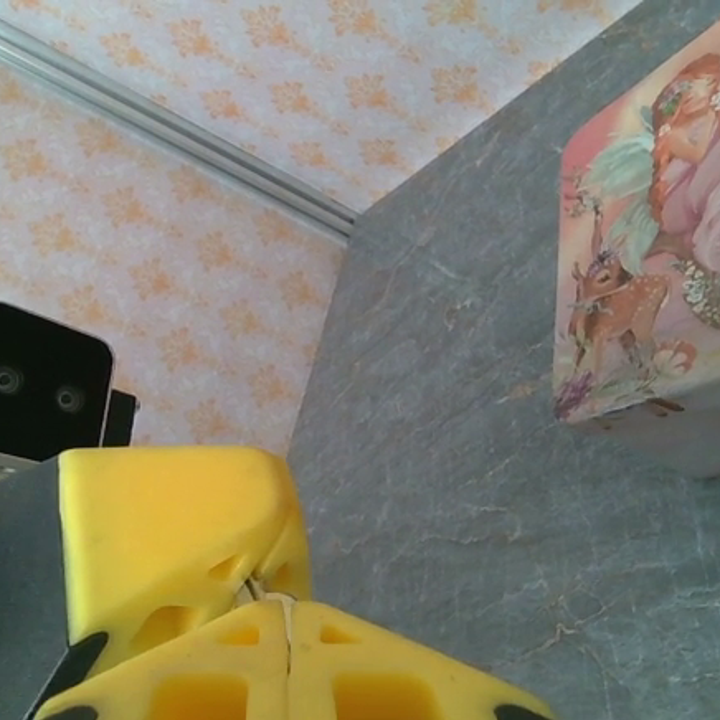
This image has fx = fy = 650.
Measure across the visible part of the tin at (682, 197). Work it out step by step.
Physical size ≈ 19.5 cm
Edges: (682, 48), (682, 469)
Size in the image = 469 - 48 = 421 px
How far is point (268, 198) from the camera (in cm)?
87.6
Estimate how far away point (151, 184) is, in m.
0.819
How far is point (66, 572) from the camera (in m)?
0.101
